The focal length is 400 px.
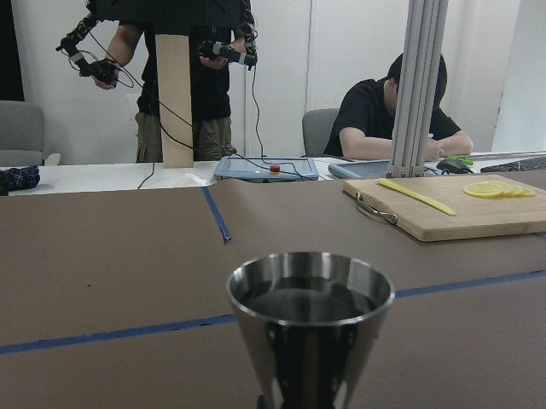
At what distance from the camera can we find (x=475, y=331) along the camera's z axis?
1.048ft

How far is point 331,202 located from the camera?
0.634 m

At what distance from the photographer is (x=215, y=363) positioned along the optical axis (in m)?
0.277

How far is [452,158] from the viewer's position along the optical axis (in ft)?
4.777

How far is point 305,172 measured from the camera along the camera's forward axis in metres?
1.130

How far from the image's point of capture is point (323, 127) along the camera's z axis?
2.013 meters

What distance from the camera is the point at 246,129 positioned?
2.626 m

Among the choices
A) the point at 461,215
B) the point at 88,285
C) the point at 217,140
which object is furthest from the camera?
the point at 217,140

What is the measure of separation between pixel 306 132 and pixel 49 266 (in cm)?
173.5

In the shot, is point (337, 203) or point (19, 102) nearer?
point (337, 203)

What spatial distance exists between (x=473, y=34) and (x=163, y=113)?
2169mm

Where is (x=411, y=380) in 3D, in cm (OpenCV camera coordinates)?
(9.3, 11.7, 26.6)

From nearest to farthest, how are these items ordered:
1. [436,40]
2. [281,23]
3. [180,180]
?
1. [436,40]
2. [180,180]
3. [281,23]

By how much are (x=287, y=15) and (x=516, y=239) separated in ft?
7.654

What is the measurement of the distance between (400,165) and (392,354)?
533mm

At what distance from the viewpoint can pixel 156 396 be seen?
9.73 inches

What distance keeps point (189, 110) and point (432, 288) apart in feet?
3.337

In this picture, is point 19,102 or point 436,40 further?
point 19,102

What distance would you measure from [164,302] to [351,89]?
146.1 cm

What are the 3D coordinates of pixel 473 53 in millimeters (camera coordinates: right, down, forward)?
(1254, -966, 2486)

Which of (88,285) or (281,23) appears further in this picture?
(281,23)

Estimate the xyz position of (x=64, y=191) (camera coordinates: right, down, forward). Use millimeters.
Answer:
(-525, -39, 995)

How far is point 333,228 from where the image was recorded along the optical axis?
525 mm
